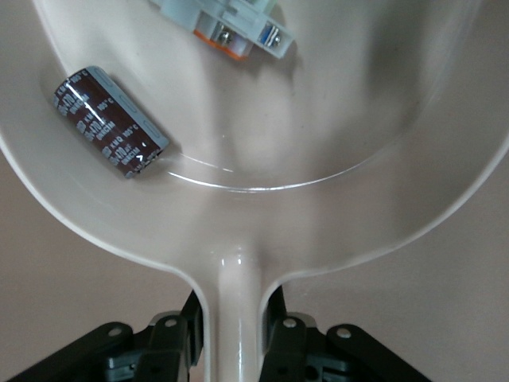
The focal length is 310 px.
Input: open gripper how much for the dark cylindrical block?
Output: 28 millimetres
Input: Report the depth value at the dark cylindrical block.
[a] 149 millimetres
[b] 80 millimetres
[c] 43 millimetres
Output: a
